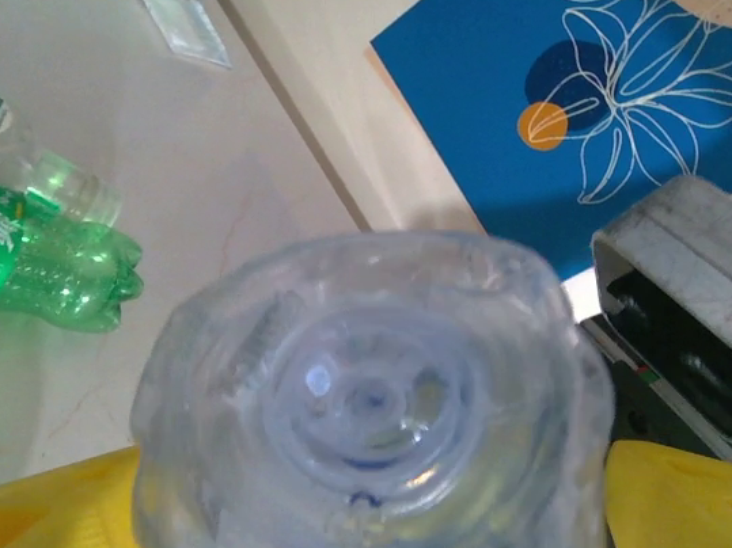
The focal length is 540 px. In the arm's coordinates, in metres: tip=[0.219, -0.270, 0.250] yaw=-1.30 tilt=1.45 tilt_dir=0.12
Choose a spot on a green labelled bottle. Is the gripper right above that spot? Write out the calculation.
Green labelled bottle: pixel (26, 252)
Where the gripper would land: below the picture
Offset right in the picture ≈ -0.064 m
Offset up in the picture ≈ 0.158 m
Picture right, in the arm's axes = (cos(yaw), sin(yaw)) = (cos(-1.30), sin(-1.30)) = (0.267, -0.964)
Picture up, in the arm's axes = (-sin(yaw), cos(yaw)) = (0.964, 0.267)
Move = offset right × picture right + offset up × picture up = -0.064 × (0.267, -0.964) + 0.158 × (0.964, 0.267) = (0.135, 0.104) m
Target = tip + move = (0.219, -0.270) + (0.135, 0.104) = (0.354, -0.166) m
Distance to move = √(0.135² + 0.104²) = 0.170 m
Lined up (within 0.02 m)? 0.170 ≥ 0.02, so no
